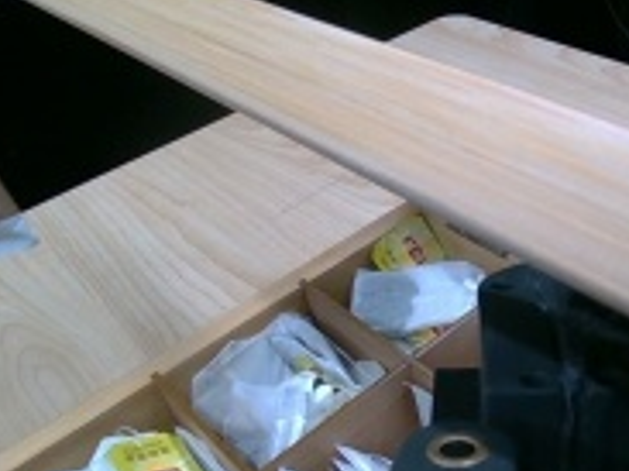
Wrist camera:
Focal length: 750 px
Q1. Estimate the camera's range to pixel x=70, y=87. In m, please. Just the number.
A1. 1.029

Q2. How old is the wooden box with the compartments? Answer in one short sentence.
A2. I can't tell the box's age from a photo.

Q3. How far back from the lens is pixel x=338, y=421 (m)? Just the number.
A3. 0.263

Q4. I wonder if pixel x=77, y=441 is further away from the camera than the spot at x=317, y=101. (yes/no)
A4. Yes

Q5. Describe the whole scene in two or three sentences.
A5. A wooden box divided into compartments holds pale sachets or tea bags, some with yellow labels or packets. Light wood-grained surfaces lie beside it and across the upper part of the view, with a dark background behind. Part of a gripper shows at the lower right.

Q6. Quick one: depth of pixel x=245, y=132 (m)? Just the number.
A6. 0.609

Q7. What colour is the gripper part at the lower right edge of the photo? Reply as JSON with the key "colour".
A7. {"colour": "black"}

